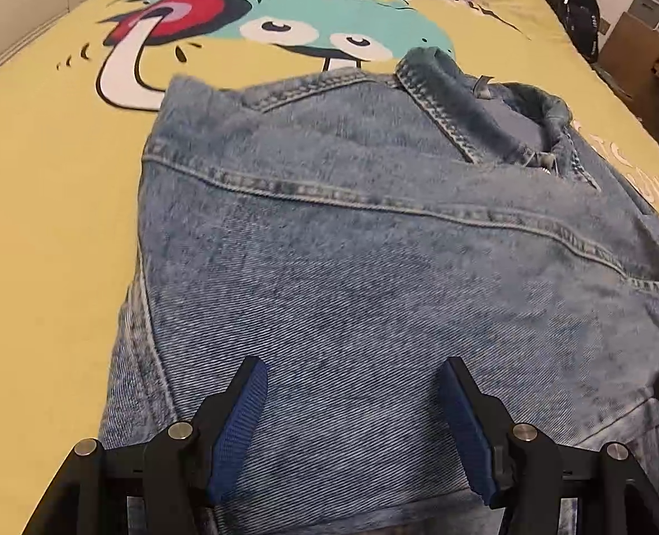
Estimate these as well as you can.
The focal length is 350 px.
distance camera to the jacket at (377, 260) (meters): 0.15
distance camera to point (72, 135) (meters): 0.19
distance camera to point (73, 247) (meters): 0.14
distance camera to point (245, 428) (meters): 0.09
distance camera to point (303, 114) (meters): 0.21
